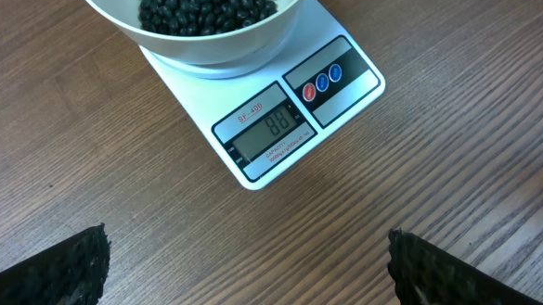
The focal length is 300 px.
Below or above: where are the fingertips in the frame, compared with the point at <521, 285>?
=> above
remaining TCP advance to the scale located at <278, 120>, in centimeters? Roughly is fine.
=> 15 cm
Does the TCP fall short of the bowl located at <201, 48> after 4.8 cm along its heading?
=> yes
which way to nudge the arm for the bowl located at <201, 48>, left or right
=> left
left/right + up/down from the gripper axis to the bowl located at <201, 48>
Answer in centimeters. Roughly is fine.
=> left 3 cm; up 4 cm
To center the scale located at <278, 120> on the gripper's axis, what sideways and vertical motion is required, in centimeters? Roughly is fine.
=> right 2 cm; down 2 cm
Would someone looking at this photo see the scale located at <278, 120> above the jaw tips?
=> yes
